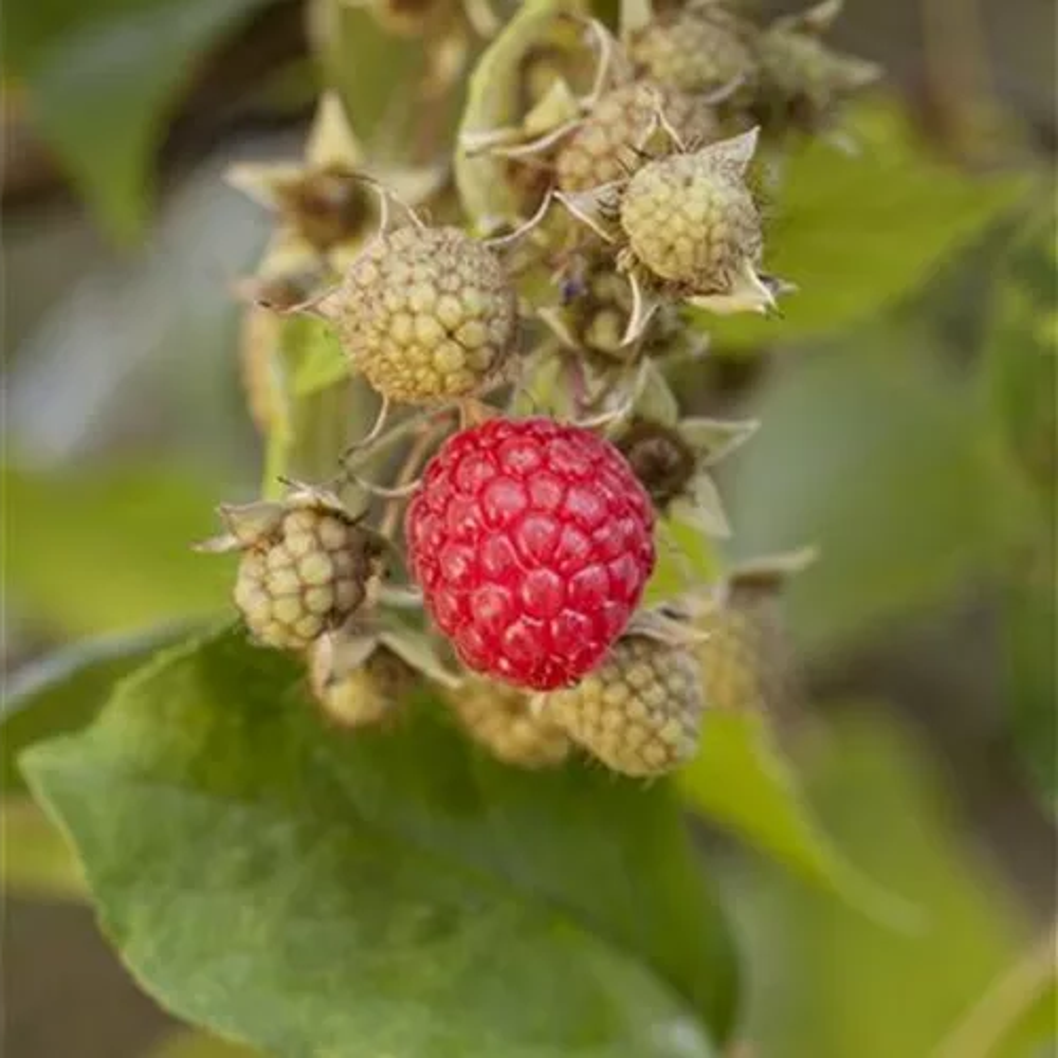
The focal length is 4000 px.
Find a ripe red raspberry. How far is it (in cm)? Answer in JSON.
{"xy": [530, 549], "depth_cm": 29.5}
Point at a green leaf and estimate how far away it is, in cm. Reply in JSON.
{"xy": [864, 227], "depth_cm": 39.1}
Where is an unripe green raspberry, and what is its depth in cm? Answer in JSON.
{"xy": [426, 314], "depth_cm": 28.6}
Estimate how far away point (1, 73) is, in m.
0.457
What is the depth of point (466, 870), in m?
0.357
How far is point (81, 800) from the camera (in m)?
0.329
